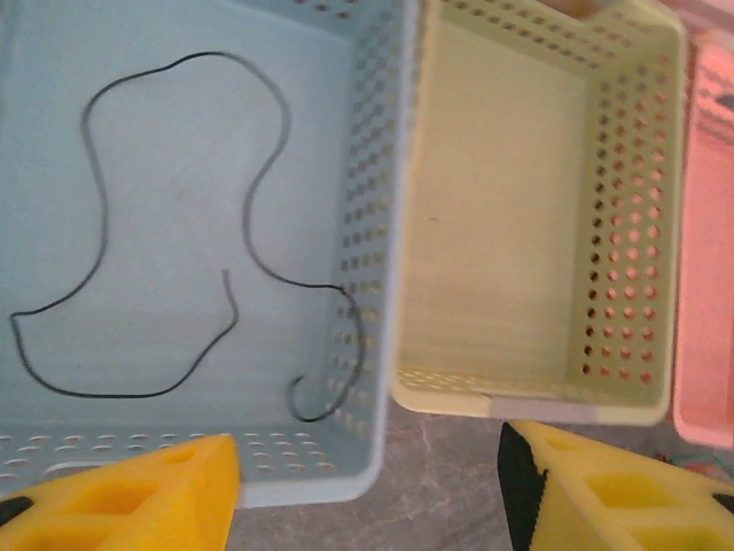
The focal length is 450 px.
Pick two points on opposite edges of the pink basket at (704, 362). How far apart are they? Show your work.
True span ≈ 29.8 cm
Opposite edges: (703, 40), (703, 442)
Span in pixels = 442 - 40 = 402 px
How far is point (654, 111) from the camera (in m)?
0.34
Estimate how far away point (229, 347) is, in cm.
27.3
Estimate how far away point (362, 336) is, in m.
0.25
